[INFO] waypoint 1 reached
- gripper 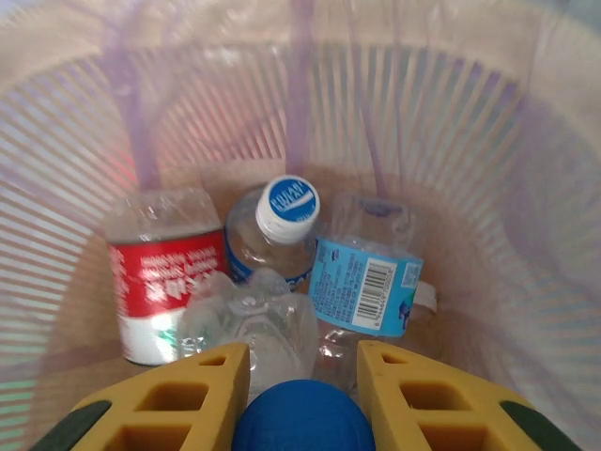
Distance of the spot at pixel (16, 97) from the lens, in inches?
It's roughly 5.7 inches from the lens.
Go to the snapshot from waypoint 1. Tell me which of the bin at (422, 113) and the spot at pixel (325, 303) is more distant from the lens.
The spot at pixel (325, 303) is further.
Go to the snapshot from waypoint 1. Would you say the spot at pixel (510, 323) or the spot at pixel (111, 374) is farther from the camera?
The spot at pixel (111, 374).
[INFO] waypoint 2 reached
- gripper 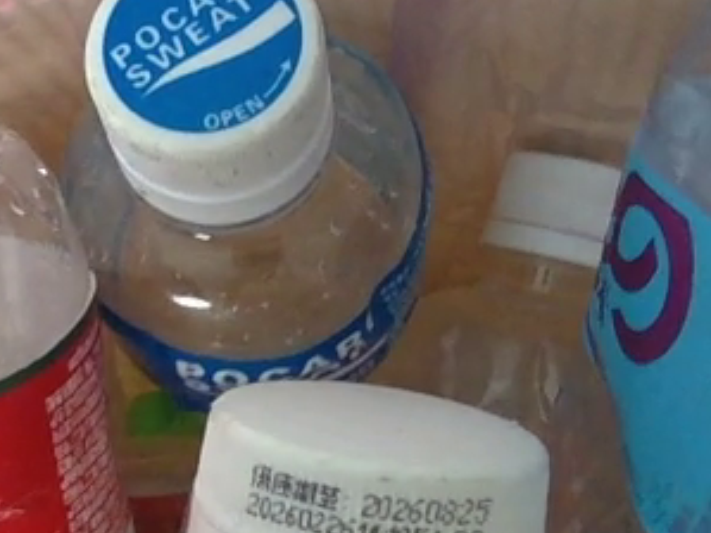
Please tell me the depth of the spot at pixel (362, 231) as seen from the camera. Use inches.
I'd estimate 5.6 inches.
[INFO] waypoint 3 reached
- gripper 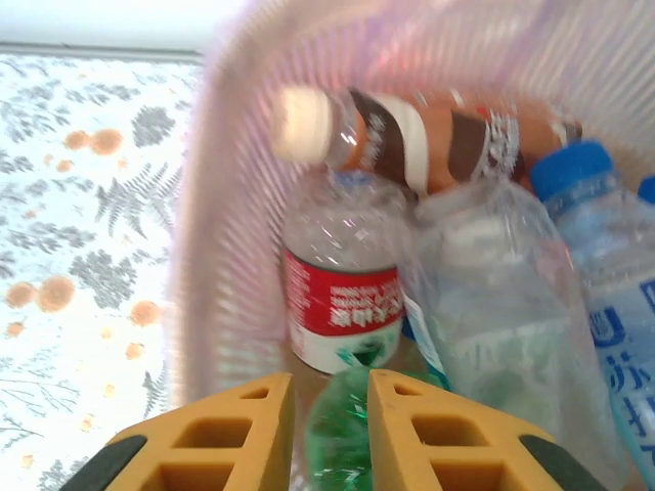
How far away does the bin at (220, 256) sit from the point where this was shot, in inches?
Approximately 5.9 inches.
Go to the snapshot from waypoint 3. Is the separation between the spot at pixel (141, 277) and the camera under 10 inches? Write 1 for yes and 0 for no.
0
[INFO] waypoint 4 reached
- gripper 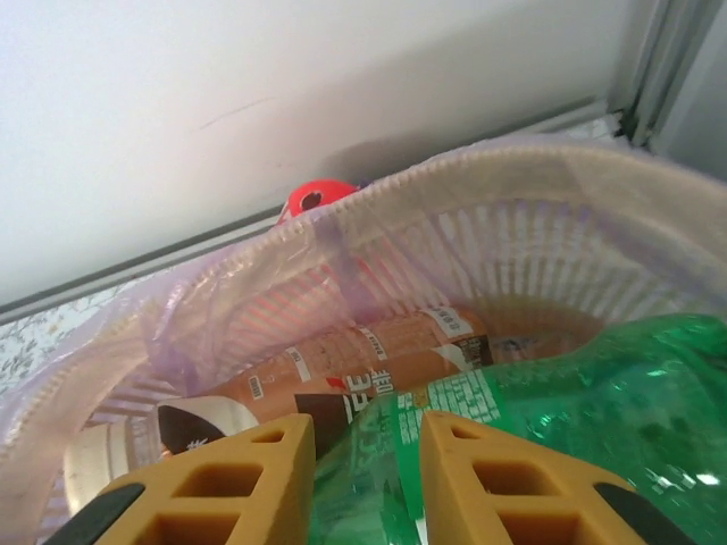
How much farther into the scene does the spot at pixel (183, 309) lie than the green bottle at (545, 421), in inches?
Looks like 1.2 inches.
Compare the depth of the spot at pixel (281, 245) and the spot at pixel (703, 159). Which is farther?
The farther one is the spot at pixel (703, 159).
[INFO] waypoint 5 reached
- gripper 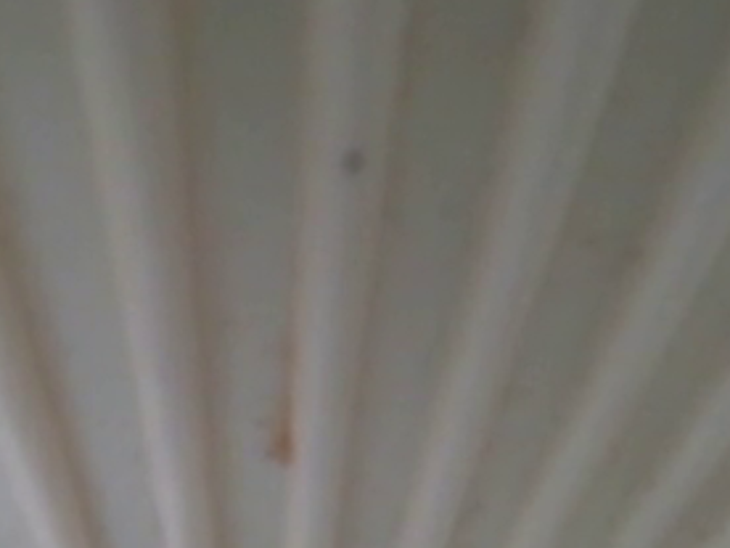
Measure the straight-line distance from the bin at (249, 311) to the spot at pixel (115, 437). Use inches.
Around 0.5 inches.
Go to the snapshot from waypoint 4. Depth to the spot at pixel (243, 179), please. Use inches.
20.2 inches.
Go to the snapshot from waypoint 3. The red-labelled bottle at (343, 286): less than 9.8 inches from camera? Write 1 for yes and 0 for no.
1
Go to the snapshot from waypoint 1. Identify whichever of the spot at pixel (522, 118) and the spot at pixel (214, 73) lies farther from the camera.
The spot at pixel (214, 73).
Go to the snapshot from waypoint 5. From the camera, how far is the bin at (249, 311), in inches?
It's about 2.0 inches away.
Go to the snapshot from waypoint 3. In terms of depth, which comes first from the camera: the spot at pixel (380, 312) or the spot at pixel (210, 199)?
It looks like the spot at pixel (210, 199) is nearer.
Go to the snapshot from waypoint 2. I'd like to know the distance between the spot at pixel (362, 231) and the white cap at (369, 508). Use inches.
It's about 2.4 inches.
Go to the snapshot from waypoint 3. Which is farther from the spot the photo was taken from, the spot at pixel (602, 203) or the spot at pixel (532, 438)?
The spot at pixel (602, 203) lies farther out.
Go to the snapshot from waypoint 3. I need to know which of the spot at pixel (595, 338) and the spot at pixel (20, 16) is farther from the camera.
It's the spot at pixel (20, 16).
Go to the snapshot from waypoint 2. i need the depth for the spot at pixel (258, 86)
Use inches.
It's roughly 4.4 inches from the lens.
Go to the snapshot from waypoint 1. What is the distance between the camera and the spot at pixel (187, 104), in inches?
It's roughly 6.5 inches from the lens.
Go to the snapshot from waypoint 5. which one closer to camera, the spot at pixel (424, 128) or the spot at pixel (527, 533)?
the spot at pixel (424, 128)
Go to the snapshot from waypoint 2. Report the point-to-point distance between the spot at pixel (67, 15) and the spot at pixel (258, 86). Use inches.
That's roughly 1.9 inches.
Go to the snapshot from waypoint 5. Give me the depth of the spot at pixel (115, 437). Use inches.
It's 2.2 inches away.
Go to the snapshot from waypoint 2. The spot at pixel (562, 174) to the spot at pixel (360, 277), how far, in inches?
2.6 inches or so.
